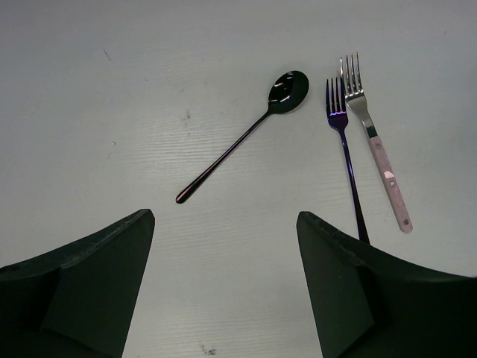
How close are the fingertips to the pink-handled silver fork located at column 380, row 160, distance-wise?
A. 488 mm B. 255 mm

B

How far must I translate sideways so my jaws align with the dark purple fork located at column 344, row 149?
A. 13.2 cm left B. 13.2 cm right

B

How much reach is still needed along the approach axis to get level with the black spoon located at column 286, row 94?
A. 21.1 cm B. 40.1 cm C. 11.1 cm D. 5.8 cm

A

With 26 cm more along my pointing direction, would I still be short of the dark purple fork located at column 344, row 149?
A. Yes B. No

B

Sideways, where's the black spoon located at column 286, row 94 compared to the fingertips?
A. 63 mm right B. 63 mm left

A

